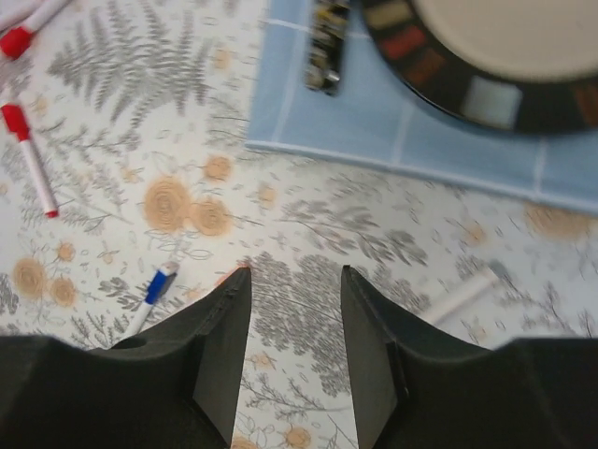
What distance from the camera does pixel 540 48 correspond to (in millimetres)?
205

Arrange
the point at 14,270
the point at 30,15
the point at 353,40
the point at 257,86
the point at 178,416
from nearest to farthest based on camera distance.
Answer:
1. the point at 178,416
2. the point at 353,40
3. the point at 257,86
4. the point at 30,15
5. the point at 14,270

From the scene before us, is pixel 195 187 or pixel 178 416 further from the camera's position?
pixel 195 187

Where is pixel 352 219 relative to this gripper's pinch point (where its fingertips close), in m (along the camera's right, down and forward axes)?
(0.039, -0.026, 0.108)

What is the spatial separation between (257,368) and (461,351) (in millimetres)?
247

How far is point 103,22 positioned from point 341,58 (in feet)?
0.67

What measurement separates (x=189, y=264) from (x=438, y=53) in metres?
0.23

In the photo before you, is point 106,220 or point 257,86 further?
point 106,220

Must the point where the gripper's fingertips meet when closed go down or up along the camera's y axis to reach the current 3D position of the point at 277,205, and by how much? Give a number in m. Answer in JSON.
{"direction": "up", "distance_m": 0.036}

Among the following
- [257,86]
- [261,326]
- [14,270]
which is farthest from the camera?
[14,270]

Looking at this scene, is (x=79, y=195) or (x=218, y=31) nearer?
(x=218, y=31)

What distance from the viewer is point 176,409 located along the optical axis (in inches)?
2.42

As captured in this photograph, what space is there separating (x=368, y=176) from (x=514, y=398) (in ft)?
0.73

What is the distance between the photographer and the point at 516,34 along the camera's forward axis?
0.21 metres

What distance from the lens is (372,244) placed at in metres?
0.26

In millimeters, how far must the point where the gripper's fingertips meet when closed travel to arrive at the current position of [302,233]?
121

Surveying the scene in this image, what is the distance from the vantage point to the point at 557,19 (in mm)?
202

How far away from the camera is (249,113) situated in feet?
0.89

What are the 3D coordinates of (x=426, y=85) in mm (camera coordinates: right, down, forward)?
(73, -82, 210)

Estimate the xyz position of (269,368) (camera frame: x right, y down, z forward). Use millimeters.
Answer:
(-23, 110, 288)

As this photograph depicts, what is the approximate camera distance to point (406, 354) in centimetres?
6.3

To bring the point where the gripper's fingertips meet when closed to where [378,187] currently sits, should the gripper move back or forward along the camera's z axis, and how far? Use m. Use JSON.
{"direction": "forward", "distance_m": 0.101}

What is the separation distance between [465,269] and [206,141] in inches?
8.20

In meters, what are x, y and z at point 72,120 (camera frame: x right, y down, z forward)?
(-0.197, -0.094, 0.315)

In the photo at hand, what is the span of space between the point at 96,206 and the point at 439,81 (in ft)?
0.94

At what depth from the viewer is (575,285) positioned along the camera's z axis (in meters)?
0.22

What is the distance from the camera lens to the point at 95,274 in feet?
1.07
